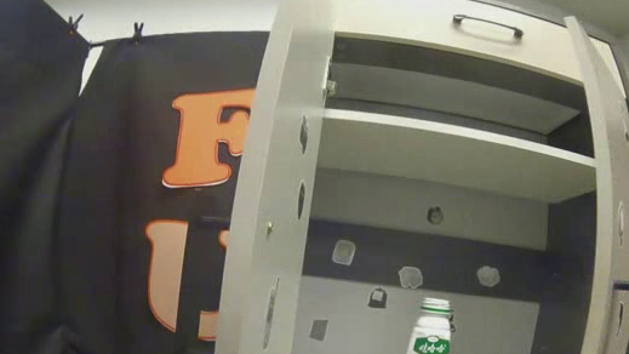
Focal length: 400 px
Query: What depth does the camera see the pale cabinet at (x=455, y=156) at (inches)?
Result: Roughly 23.1in.
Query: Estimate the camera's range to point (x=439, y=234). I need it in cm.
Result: Roughly 71.3cm.
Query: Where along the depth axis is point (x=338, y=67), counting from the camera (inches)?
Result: Roughly 26.4in.
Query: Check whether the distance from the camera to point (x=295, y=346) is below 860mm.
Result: Yes.
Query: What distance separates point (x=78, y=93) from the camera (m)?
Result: Roughly 0.991m.
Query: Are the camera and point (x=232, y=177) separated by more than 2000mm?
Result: No.
